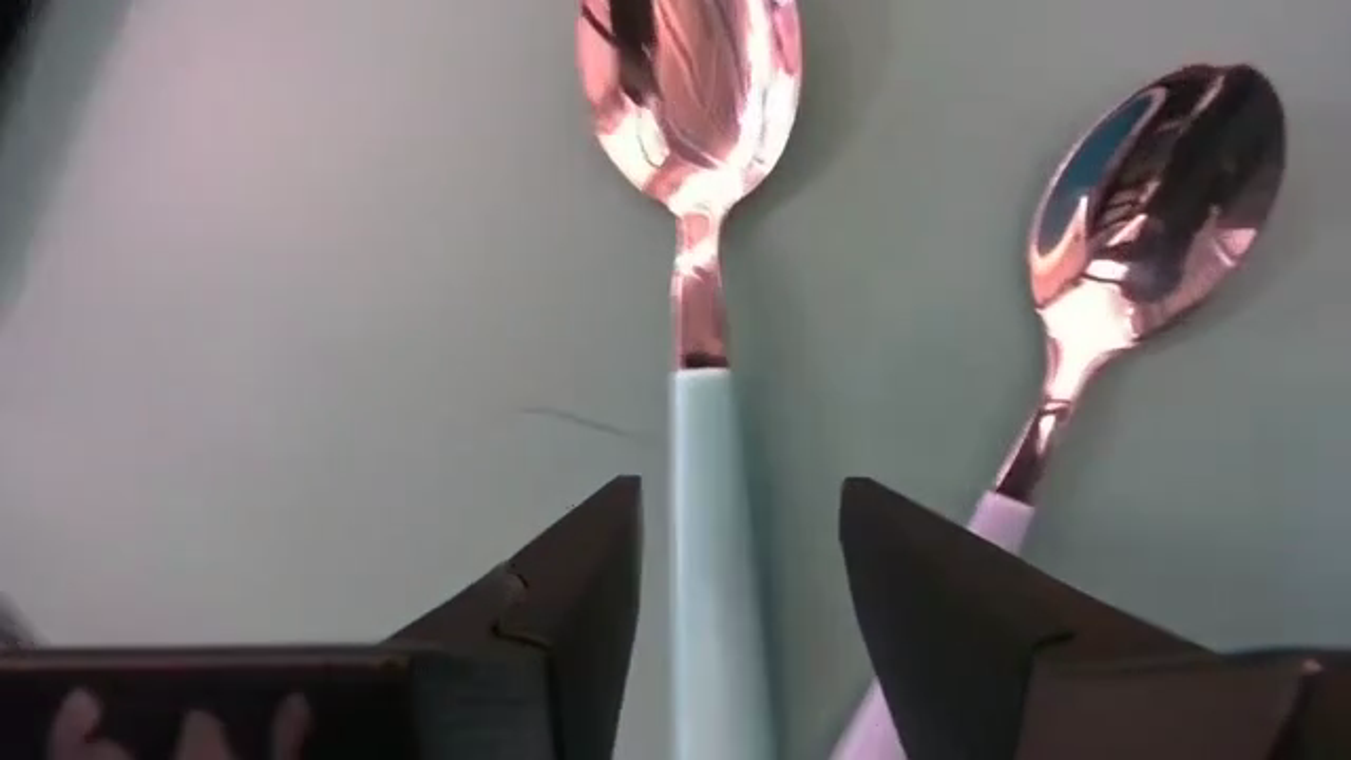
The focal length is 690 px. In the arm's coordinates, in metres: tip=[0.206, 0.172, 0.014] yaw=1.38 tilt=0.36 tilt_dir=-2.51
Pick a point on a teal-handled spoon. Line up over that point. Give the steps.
Teal-handled spoon: pixel (699, 256)
Spot straight below the gripper: (769, 471)
Gap right in the picture ≈ -0.011 m
Gap up in the picture ≈ 0.042 m
Picture right, in the arm's axes = (cos(yaw), sin(yaw)) = (cos(1.38), sin(1.38)) = (0.190, 0.982)
Picture up, in the arm's axes = (-sin(yaw), cos(yaw)) = (-0.982, 0.190)
Move = gap right × picture right + gap up × picture up = -0.011 × (0.190, 0.982) + 0.042 × (-0.982, 0.190) = (-0.043, -0.003) m
New position = tip + move = (0.206, 0.172) + (-0.043, -0.003) = (0.163, 0.169) m
Length of the move = √((-0.043)² + (-0.003)²) = 0.043 m
Lined up already (within 0.02 m)? 0.043 ≥ 0.02, so no
